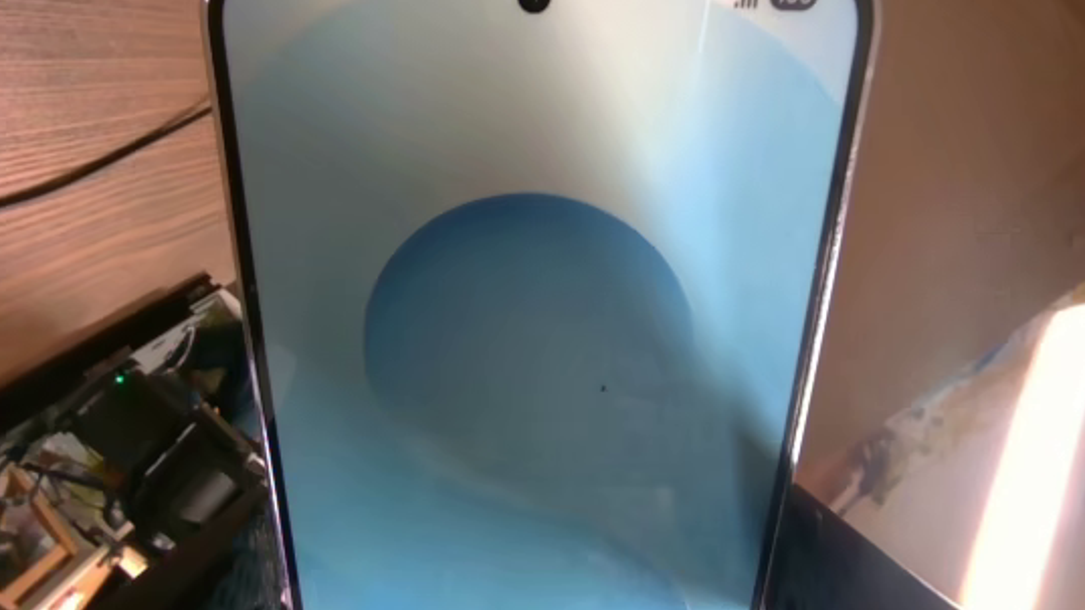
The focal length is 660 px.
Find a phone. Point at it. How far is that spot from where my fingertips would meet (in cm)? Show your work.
Where the fingertips would meet: at (518, 520), depth ≈ 9.5 cm
Phone: at (538, 122), depth ≈ 7.3 cm
Ahead = object depth − fingertip depth = 7.3 − 9.5 = -2.2 cm
Right of the fingertips ≈ 0.2 cm
Down from the fingertips ≈ -5.2 cm
Total distance = √(ahead² + right² + down²) = √((-2.2)² + 0.2² + (-5.2)²) = 5.6 cm
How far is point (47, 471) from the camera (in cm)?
45.0
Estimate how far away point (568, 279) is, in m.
0.08
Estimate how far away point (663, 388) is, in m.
0.08
